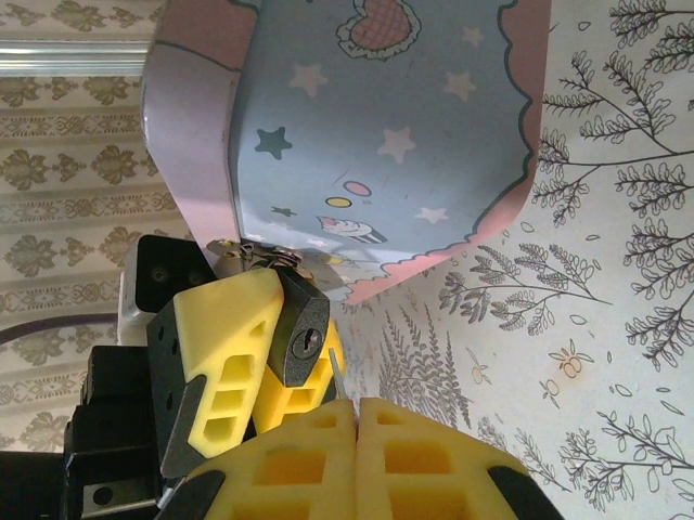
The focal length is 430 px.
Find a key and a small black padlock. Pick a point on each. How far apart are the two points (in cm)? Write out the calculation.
Key: pixel (337, 379), depth ≈ 15.4 cm
Small black padlock: pixel (300, 323), depth ≈ 13.1 cm
Offset across the image ≈ 2.6 cm
Depth offset = 15.4 − 13.1 = 2.3 cm
Distance = √(offset across the image² + depth offset²) = √(2.6² + 2.3²) = 3.5 cm
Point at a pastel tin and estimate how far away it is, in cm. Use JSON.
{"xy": [380, 130], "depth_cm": 8.0}
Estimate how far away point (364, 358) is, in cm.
39.4
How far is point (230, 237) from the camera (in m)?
0.13
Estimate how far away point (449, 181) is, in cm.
8.4
